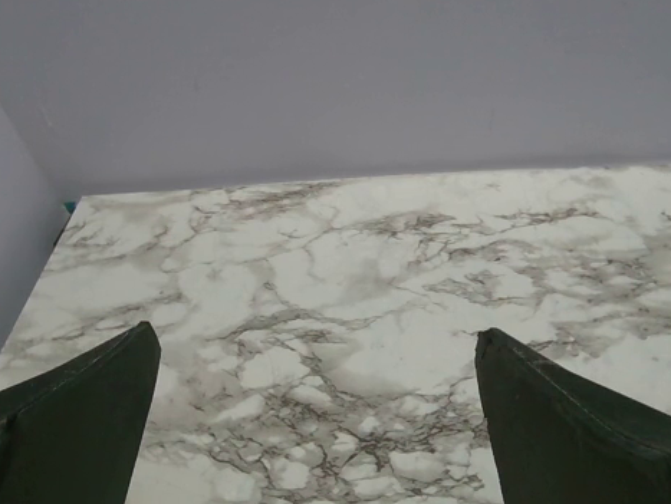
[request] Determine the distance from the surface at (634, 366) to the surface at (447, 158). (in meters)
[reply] 0.295 m
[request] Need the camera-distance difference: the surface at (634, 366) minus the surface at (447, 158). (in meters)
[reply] -0.189 m
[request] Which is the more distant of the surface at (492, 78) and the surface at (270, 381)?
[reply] the surface at (492, 78)
